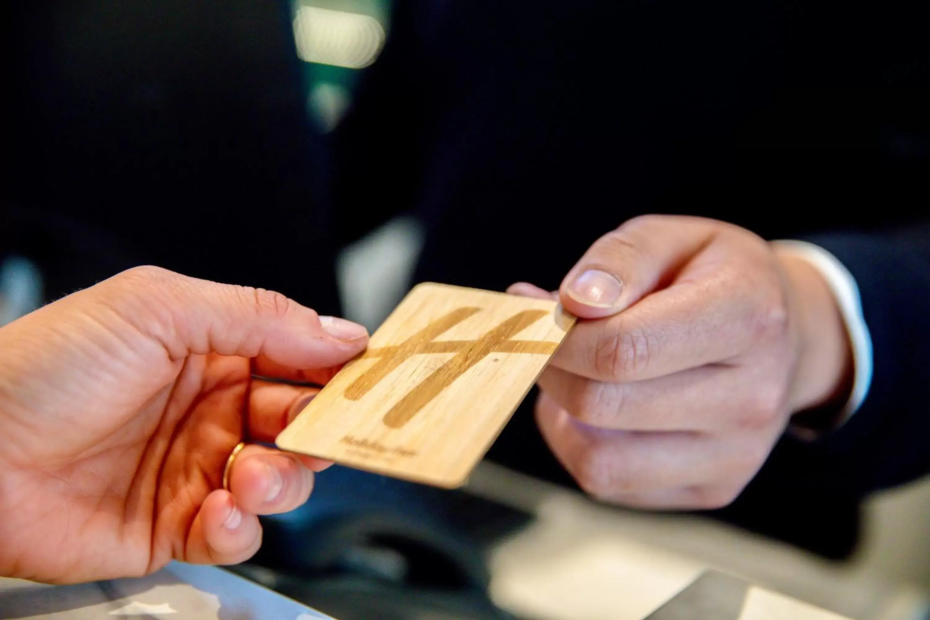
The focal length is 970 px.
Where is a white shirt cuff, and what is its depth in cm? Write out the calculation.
Position in the image: (847, 312)
Edges: (817, 245), (868, 392)
Size in the image = sqrt((868 - 817)^2 + (392 - 245)^2) = 156 px
True size ≈ 5.5 cm
Distance = focal length * true size / size in the image = 970 * 5.5 / 156 = 34.2 cm
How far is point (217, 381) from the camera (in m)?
0.323
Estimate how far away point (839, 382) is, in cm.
35.2
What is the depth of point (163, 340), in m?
0.284
